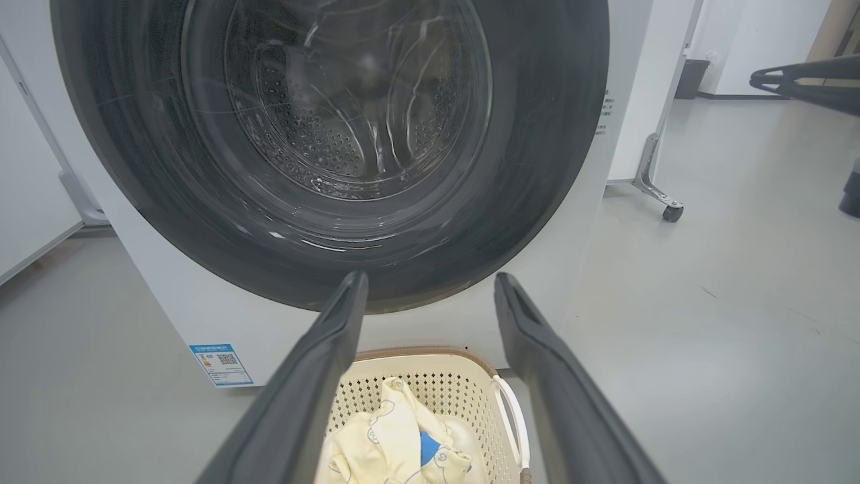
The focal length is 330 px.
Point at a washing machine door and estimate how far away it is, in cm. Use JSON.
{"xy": [537, 168], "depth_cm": 32.5}
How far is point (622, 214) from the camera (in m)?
1.058
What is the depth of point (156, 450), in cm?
48.3
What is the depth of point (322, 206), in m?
0.404
